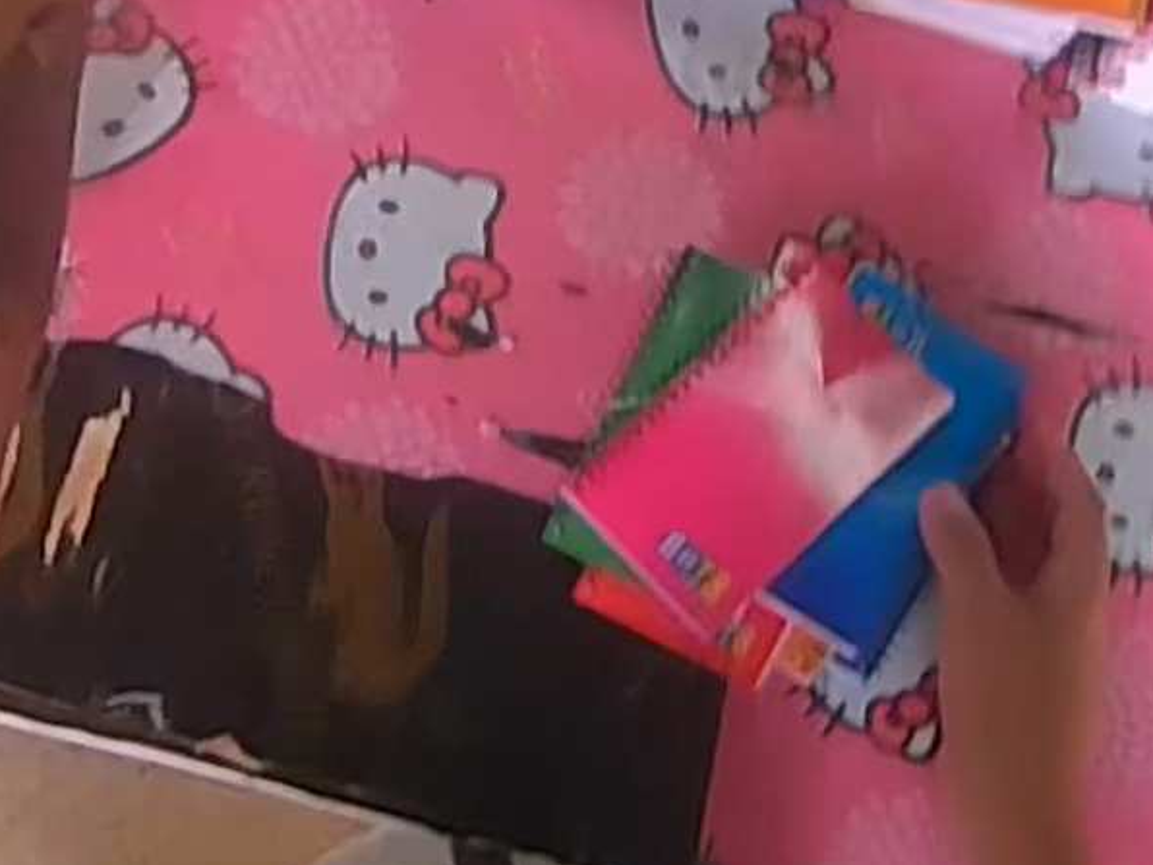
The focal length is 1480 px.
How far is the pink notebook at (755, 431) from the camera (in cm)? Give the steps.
Edges: (880, 323), (620, 582)
True size ≈ 14.0 cm
Apparent size = √((880 - 620)² + (582 - 323)²) = 367 px
Distance = focal length × true size / apparent size = 1480 × 14.0 / 367 = 56.5 cm
